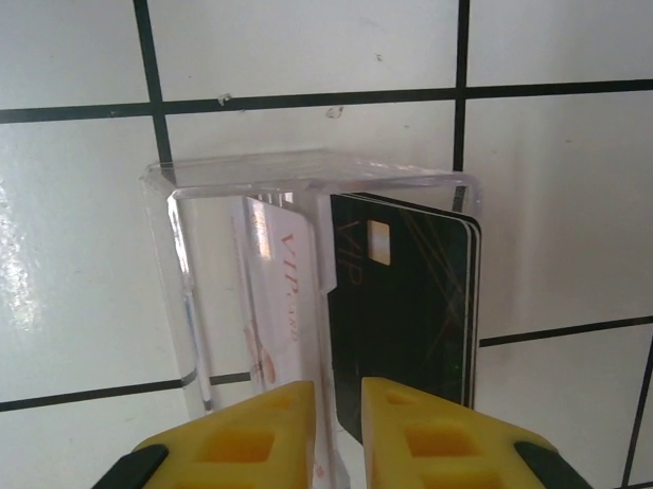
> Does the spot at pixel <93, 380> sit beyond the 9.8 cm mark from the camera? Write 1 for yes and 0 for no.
1
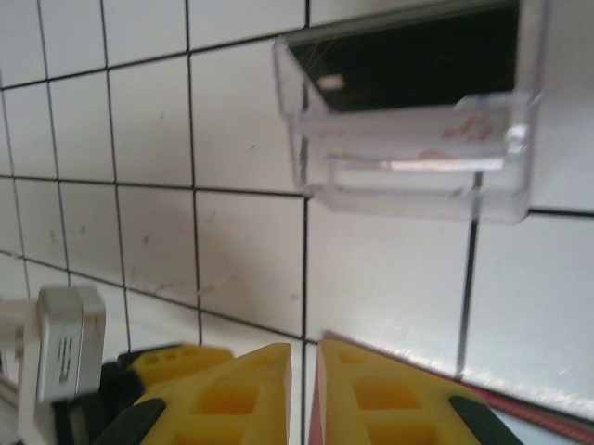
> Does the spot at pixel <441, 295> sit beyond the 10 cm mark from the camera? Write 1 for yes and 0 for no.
1
